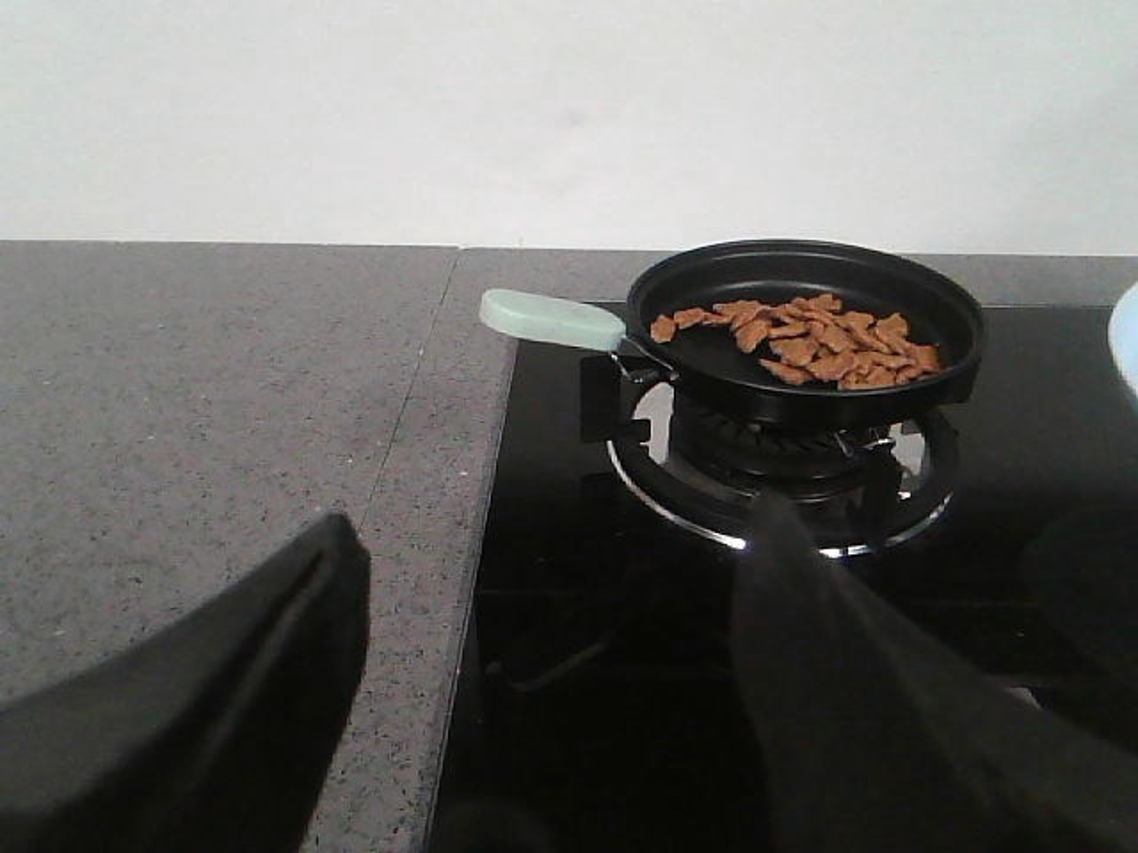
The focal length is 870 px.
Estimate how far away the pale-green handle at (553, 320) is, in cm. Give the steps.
Actual size ≈ 6.2 cm
Edges: (481, 308), (625, 333)
Size in pixels = √((625 − 481)² + (333 − 308)²) = 146 px
Depth = focal length × actual size ÷ size in pixels = 870 × 6.2 ÷ 146 = 36.9 cm
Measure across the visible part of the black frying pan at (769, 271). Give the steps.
Actual size ≈ 21.7 cm
Edges: (482, 317), (981, 345)
Size in pixels = √((981 − 482)² + (345 − 317)²) = 500 px
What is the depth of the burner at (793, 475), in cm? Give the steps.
Actual size ≈ 16.3 cm
Edges: (611, 457), (950, 491)
Size in pixels = √((950 − 611)² + (491 − 457)²) = 341 px
Depth = focal length × actual size ÷ size in pixels = 870 × 16.3 ÷ 341 = 41.6 cm
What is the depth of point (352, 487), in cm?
44.4
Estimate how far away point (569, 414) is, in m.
0.49
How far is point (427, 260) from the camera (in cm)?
67.7
